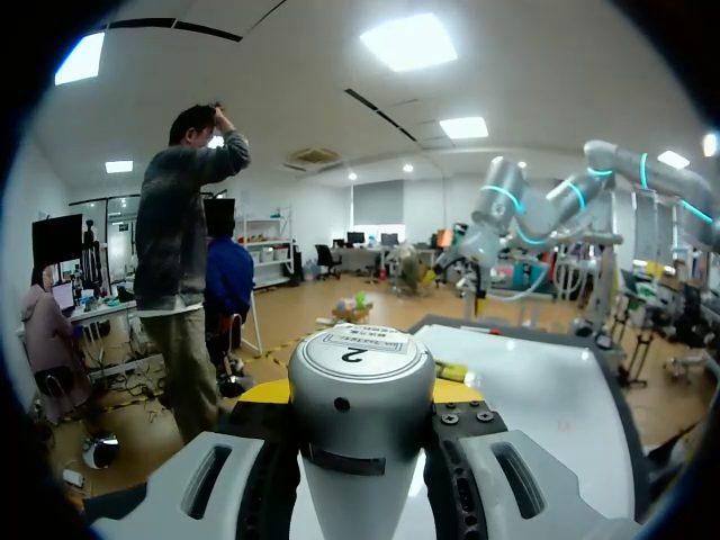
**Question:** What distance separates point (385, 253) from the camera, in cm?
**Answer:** 540.4 centimetres, roughly.

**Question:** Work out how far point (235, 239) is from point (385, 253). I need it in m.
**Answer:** ~3.277 metres

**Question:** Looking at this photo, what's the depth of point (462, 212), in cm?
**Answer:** Close to 462.1 centimetres.

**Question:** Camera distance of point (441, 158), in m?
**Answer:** Its depth is about 3.786 metres.

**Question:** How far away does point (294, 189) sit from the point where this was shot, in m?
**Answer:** Roughly 5.099 metres from the viewpoint.

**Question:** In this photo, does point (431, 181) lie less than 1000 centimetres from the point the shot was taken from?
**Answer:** Yes.

